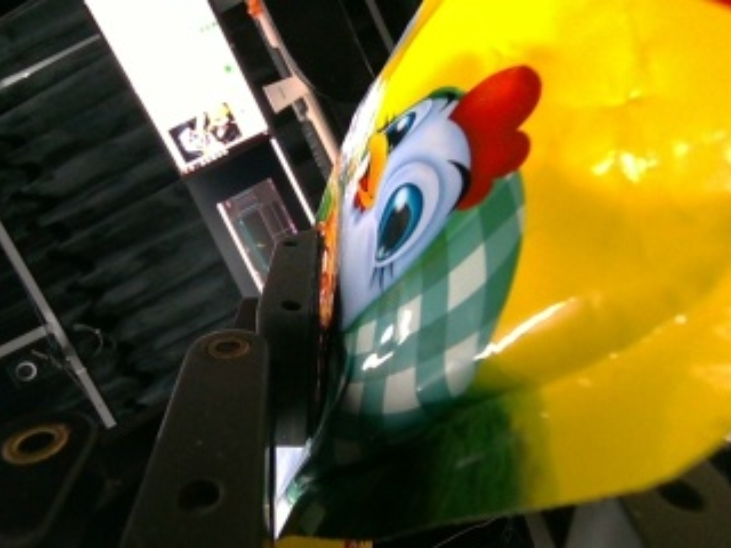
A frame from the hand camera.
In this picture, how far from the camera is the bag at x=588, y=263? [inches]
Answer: 2.2 in
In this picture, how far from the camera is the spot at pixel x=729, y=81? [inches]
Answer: 2.0 in
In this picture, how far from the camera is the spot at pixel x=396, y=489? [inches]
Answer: 2.9 in
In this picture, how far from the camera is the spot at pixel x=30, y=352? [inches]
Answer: 103.2 in
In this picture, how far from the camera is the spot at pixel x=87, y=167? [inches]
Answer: 99.7 in
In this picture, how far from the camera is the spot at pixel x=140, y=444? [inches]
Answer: 3.0 in
